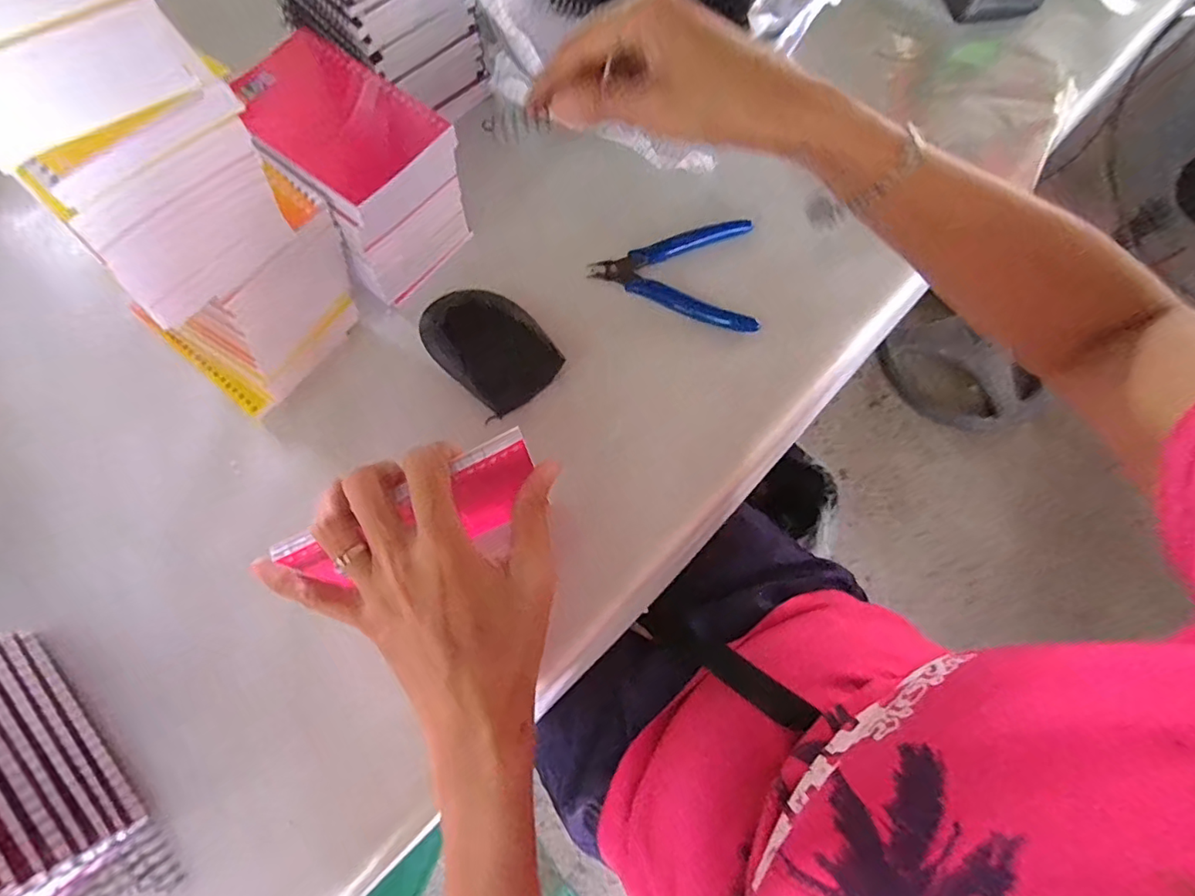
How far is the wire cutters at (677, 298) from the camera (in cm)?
39.0
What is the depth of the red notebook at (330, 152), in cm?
33.9
